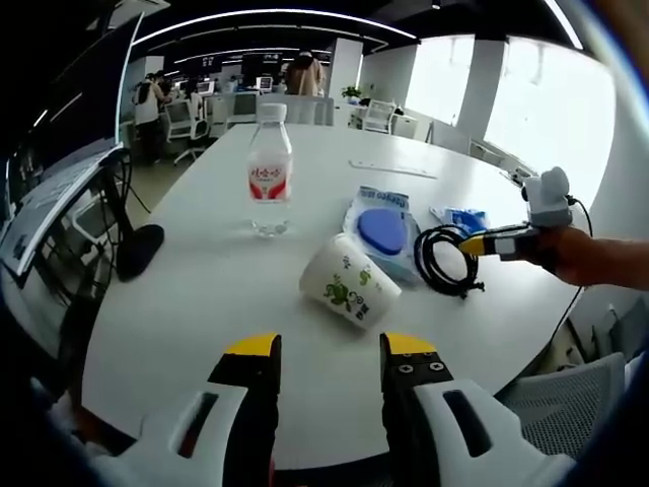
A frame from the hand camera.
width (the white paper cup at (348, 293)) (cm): 8.2
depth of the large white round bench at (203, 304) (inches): 7.6
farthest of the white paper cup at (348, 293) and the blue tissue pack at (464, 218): blue tissue pack
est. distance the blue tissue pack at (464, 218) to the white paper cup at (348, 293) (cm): 34.9
